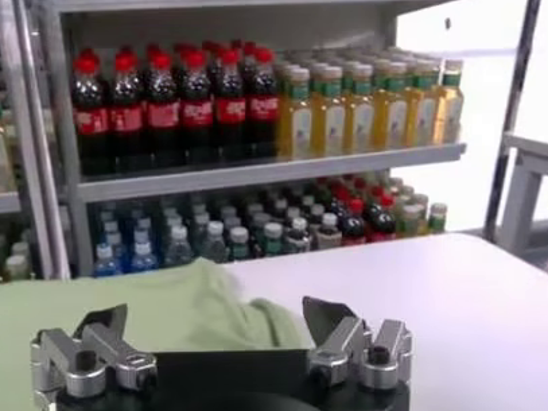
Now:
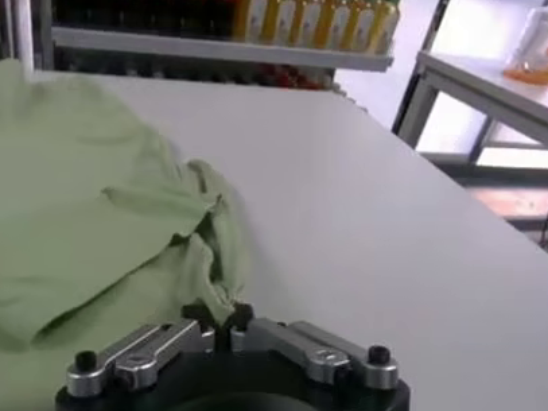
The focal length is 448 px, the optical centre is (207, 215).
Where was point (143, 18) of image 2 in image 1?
[176, 155]
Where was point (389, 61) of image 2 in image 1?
[461, 147]
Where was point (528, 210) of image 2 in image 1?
out of view
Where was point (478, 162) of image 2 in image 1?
out of view
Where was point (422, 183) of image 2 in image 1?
out of view
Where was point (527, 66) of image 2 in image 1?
out of view
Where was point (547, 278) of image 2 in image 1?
out of view
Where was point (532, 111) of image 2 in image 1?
out of view
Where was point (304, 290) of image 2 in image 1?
out of view
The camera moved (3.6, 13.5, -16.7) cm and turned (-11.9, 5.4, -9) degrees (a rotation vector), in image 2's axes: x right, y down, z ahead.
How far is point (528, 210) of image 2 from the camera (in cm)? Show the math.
In image 1: out of view, so can't triangulate
Depth by eye ≈ 219.2 cm
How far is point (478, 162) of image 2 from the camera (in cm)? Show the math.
In image 1: out of view, so can't triangulate
Depth by eye ≈ 238.7 cm
